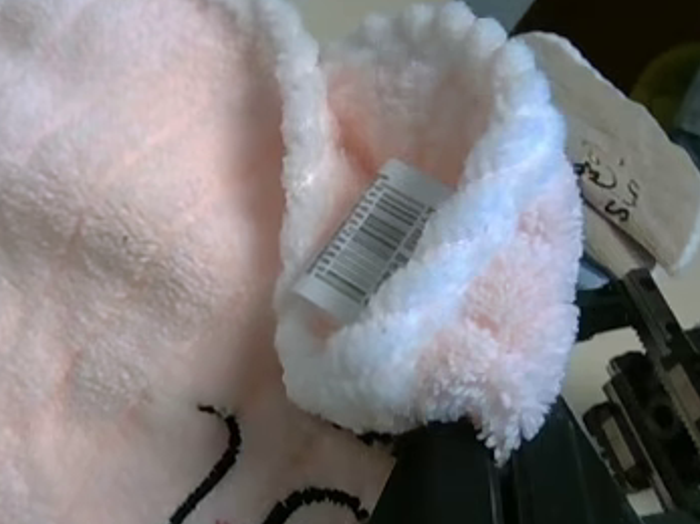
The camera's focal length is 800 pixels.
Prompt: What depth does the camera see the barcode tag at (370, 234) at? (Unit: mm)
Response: 111

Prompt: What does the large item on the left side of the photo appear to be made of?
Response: It appears to be made of a soft, plush textile.

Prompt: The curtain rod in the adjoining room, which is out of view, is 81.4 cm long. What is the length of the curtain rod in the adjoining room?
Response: The curtain rod in the adjoining room is 81.4 cm long.

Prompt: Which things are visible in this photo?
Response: The photo shows pale pink fluffy fabric with white trim, a white tag with a barcode, a cream-coloured piece of fabric with dark writing, and black mechanical parts.

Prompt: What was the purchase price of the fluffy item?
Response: The price of the fluffy item cannot be determined from the photo.

